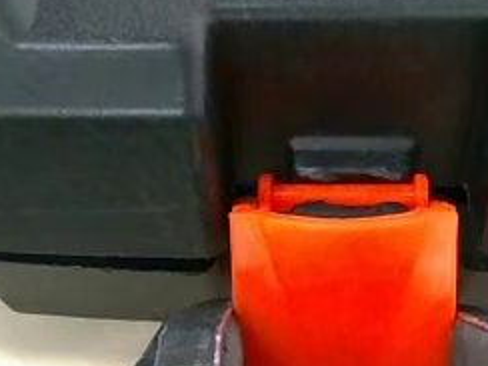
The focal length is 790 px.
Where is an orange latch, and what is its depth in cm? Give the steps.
Pixel: (343, 267)
Edges: (241, 325), (453, 325)
Span in pixels = 453 - 241 = 212 px
Physical span ≈ 2.6 cm
Depth = focal length · physical span / span in pixels = 790 · 2.6 / 212 = 9.7 cm
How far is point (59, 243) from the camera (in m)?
0.105
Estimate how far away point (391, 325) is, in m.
0.096
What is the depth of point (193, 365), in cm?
8.1
